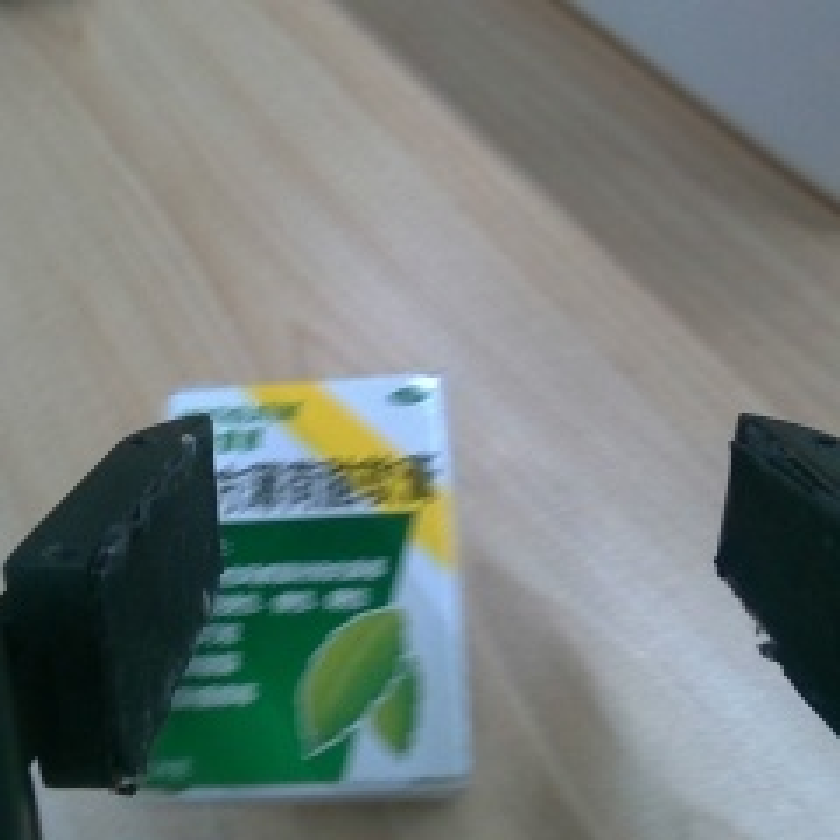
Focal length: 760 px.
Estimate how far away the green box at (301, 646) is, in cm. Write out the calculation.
True span ~ 6.2 cm
Edge pixels: (287, 384), (309, 796)
Span in pixels = sqrt((309 - 287)**2 + (796 - 384)**2) = 413 px
Distance from the camera = focal length * true span / span in pixels = 760 * 6.2 / 413 = 11.4 cm
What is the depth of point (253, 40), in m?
0.240
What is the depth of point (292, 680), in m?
0.106
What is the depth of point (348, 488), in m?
0.118
